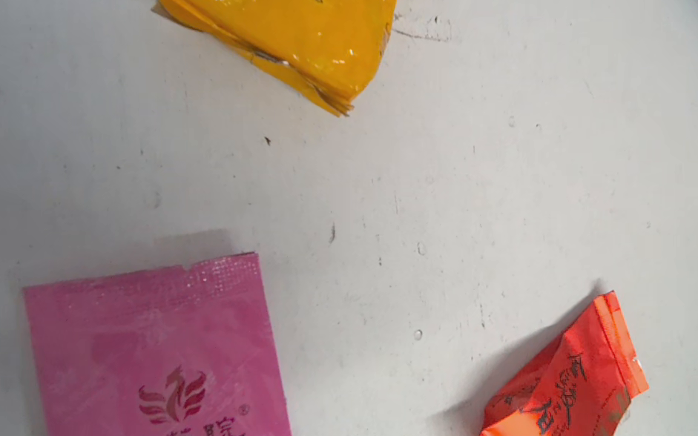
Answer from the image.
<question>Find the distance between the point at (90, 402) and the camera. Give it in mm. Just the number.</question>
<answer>137</answer>
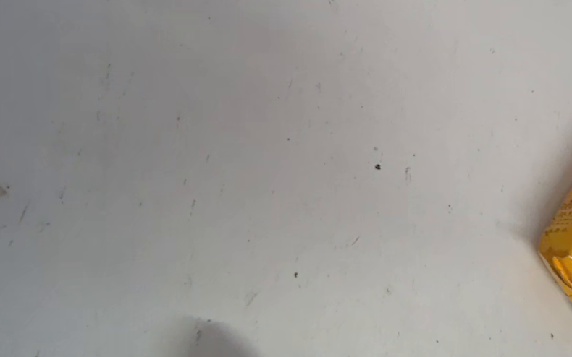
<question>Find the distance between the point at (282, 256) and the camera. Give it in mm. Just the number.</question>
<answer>193</answer>
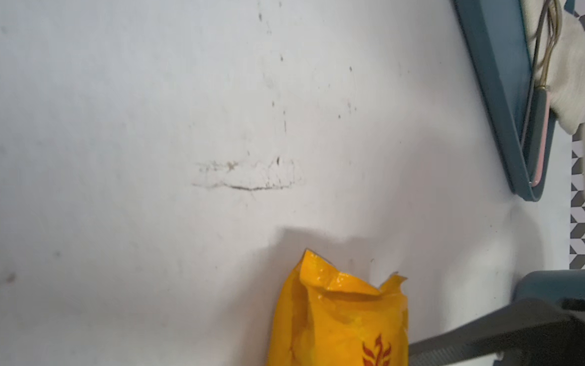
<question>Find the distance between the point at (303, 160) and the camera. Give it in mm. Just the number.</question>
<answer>119</answer>
